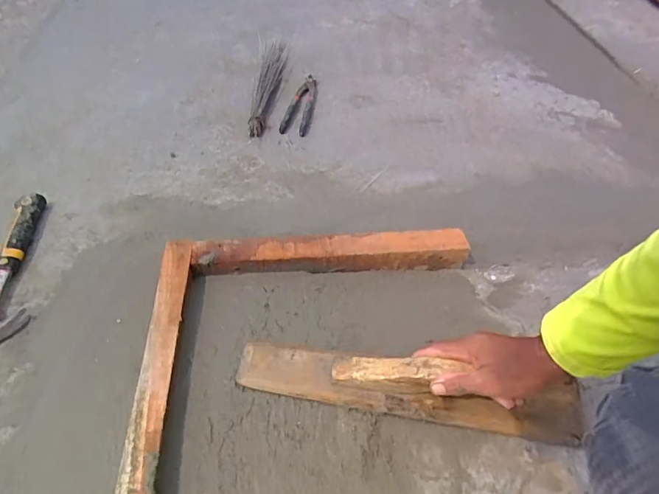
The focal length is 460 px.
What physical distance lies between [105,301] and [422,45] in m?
1.008

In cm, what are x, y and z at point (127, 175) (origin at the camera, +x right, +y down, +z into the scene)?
(-37.8, -13.3, 86.9)

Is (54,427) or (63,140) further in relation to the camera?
(63,140)

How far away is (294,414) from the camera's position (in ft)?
1.743

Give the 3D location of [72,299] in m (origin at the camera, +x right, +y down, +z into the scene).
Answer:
(-0.372, 0.076, 0.674)

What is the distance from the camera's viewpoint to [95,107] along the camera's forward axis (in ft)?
3.525

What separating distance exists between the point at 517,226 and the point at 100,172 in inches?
29.98

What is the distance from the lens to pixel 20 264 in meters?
0.707

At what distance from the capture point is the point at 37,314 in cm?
65.2

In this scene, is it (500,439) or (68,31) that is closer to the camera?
(500,439)

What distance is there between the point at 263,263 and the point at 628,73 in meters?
1.042

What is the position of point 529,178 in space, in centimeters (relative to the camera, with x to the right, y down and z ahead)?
(37.6, -12.8, 87.3)

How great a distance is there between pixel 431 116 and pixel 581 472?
0.730 m

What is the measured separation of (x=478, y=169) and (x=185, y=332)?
0.606 m

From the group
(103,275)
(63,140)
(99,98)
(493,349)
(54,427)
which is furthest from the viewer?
(99,98)

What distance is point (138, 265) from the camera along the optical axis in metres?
0.712

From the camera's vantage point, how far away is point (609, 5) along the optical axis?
1357 mm

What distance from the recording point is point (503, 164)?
0.893 meters

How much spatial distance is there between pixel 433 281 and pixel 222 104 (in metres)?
0.652

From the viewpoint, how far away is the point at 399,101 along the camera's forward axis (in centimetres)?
104.4

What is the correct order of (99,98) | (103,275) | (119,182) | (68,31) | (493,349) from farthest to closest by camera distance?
(68,31)
(99,98)
(119,182)
(103,275)
(493,349)

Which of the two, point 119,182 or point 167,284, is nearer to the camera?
point 167,284

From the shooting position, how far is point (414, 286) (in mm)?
658
